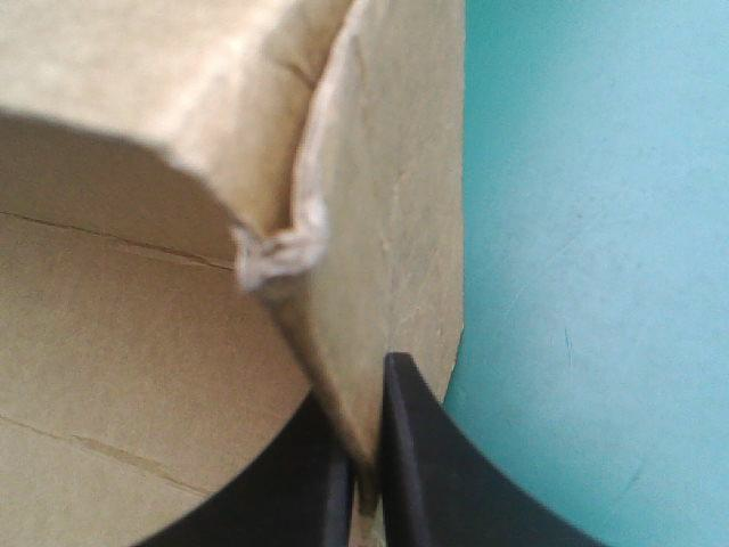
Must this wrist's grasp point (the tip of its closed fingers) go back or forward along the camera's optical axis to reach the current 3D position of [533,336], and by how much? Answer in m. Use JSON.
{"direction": "forward", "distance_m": 0.112}

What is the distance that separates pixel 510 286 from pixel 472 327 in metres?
0.03

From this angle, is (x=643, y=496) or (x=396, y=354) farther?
(x=643, y=496)

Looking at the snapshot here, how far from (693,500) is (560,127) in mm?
161

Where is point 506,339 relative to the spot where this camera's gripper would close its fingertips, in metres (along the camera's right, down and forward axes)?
(0.059, 0.007, 0.115)

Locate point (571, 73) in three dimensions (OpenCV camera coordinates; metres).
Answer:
(0.100, -0.084, 0.274)

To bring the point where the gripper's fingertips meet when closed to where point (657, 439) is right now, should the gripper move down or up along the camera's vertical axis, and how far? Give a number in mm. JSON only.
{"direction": "down", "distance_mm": 38}

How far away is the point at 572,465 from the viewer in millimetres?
214

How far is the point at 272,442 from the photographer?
0.276ft

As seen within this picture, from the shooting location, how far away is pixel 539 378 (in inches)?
8.97

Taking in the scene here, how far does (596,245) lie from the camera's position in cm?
24.0

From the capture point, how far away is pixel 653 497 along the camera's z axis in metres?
0.20

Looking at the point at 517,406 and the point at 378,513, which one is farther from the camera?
the point at 517,406

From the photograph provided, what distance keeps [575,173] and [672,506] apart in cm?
13.6

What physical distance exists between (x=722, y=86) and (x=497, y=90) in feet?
0.32

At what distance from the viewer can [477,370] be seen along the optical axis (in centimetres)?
23.6

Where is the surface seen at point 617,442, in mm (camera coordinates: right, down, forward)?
(95, 73, 212)

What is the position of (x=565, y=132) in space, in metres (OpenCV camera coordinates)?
(0.094, -0.053, 0.263)

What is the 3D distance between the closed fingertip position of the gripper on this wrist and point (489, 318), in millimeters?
131

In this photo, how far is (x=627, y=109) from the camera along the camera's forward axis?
0.846 ft

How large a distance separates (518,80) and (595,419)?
162mm

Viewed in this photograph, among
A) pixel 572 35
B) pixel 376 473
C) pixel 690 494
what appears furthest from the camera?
pixel 572 35

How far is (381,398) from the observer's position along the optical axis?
4.21 inches

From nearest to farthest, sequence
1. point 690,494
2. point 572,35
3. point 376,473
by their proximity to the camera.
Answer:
point 376,473, point 690,494, point 572,35

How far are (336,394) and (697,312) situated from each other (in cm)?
18.8

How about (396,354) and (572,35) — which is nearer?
(396,354)

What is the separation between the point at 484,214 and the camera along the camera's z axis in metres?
0.26
